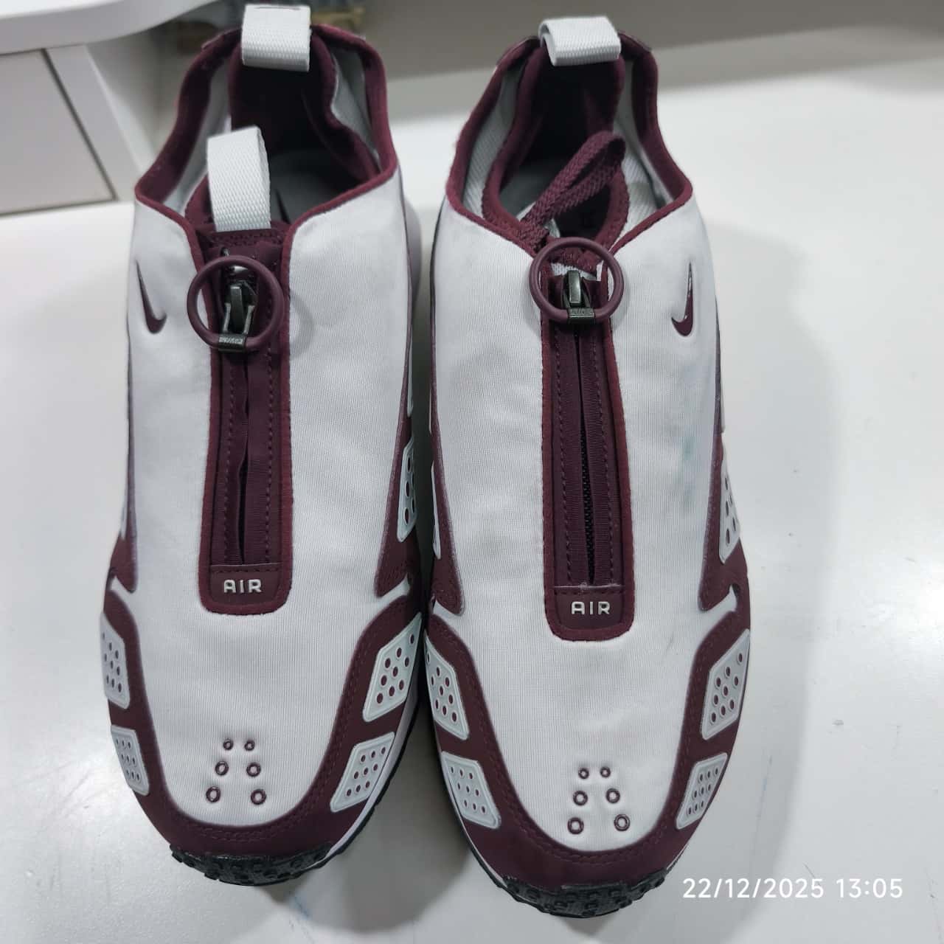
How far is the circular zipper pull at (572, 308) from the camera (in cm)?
25.8
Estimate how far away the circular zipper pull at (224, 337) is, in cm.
25.7
